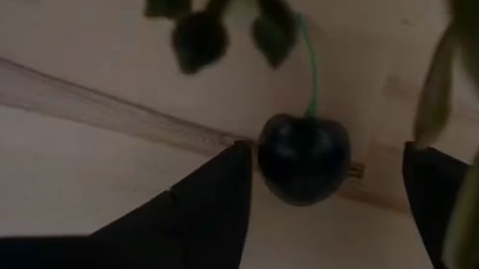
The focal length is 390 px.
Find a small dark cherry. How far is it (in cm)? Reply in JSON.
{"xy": [304, 147], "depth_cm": 10.4}
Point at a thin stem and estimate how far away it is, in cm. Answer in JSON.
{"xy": [317, 78], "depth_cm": 12.2}
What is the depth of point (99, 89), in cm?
12.6
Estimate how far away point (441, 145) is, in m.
0.119
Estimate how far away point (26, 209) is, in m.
0.126
